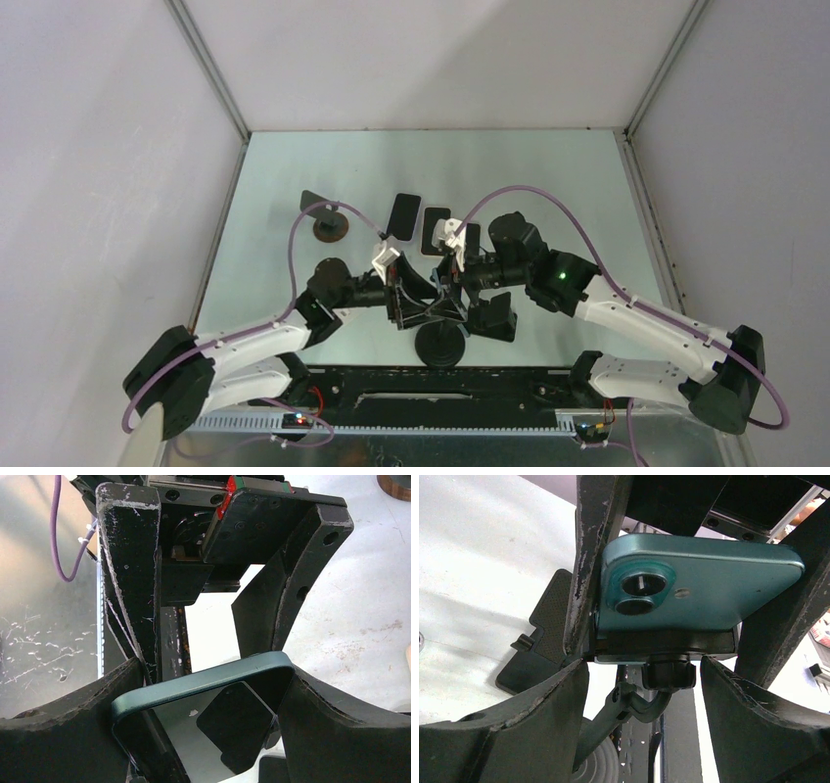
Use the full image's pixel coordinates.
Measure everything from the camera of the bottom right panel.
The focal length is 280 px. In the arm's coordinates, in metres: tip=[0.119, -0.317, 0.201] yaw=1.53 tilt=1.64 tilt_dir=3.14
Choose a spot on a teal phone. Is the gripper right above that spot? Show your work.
Teal phone: pixel (705, 584)
Going straight down, the gripper lands at: (622, 684)
Gap right in the image ≈ -0.010 m, ignoring height (the point only appears right of the landing spot because of the viewpoint)
Gap up in the image ≈ -0.015 m, ignoring height (the point only appears above the landing spot because of the viewpoint)
Image right, in the arm's axes = (cos(yaw), sin(yaw)) = (cos(1.53), sin(1.53)) = (0.041, 0.999)
Image up, in the arm's axes = (-sin(yaw), cos(yaw)) = (-0.999, 0.041)
Move = gap right × image right + gap up × image up = -0.010 × (0.041, 0.999) + (-0.015) × (-0.999, 0.041) = (0.015, -0.011) m
Target = tip + move = (0.119, -0.317) + (0.015, -0.011) = (0.134, -0.328) m
Length of the move = √(0.015² + (-0.011)²) = 0.019 m
Lined up (within 0.02 m)? 0.019 < 0.02, so yes
